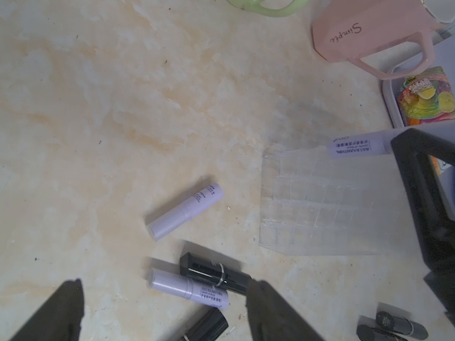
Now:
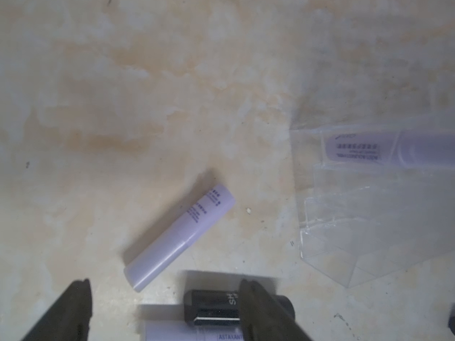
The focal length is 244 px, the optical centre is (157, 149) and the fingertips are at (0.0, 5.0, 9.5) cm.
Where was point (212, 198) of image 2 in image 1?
[209, 190]
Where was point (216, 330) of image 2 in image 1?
[200, 283]
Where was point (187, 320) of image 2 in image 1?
[181, 273]
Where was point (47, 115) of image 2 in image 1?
[118, 115]
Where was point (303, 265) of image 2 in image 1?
[260, 257]
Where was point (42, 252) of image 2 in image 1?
[95, 202]
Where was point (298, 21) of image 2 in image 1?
[268, 99]
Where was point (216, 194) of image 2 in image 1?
[212, 188]
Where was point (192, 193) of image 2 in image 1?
[195, 187]
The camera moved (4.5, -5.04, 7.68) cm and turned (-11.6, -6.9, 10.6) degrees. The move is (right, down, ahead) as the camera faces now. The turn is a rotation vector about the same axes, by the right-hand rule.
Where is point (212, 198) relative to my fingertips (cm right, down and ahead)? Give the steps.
Match in image 1: (209, 190)
Lens distortion: small
With the camera's turn undone = (209, 190) rotated by (11.6, 6.9, -10.6) degrees = (242, 128)
Disparity in y = 128 - 198 = -70 px
Pixels from centre = 128 - 149 = -21 px
Depth = (focal length * move down - pixels from centre * move ahead) / disparity = (244 * (-5.04) - (-21) * 7.68) / (-70) = (-1229.76 - (-161.28)) / (-70) = -1068.48 / (-70) = 15.3 cm
Right of the camera ≈ 3.4 cm
Down from the camera ≈ 2.9 cm
Offset = (right, down, depth) - fingertips = (3.4, 2.9, 15.3) - (0.0, 5.0, 9.5) = (3.4, -2.1, 5.8) cm
Between the fingers? no
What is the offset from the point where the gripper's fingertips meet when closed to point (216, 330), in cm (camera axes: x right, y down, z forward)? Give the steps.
Match in image 1: (200, 283)
Lens distortion: small
With the camera's turn undone = (200, 283) rotated by (11.6, 6.9, -10.6) degrees = (245, 216)
Disparity in y = 216 - 330 = -114 px
Pixels from centre = 216 - 149 = 67 px
Depth = (focal length * move down - pixels from centre * move ahead) / disparity = (244 * (-5.04) - 67 * 7.68) / (-114) = (-1229.76 - 514.56) / (-114) = -1744.32 / (-114) = 15.3 cm
Right of the camera ≈ 3.6 cm
Down from the camera ≈ 10.6 cm
Offset = (right, down, depth) - fingertips = (3.6, 10.6, 15.3) - (0.0, 5.0, 9.5) = (3.6, 5.6, 5.8) cm
Between the fingers? no
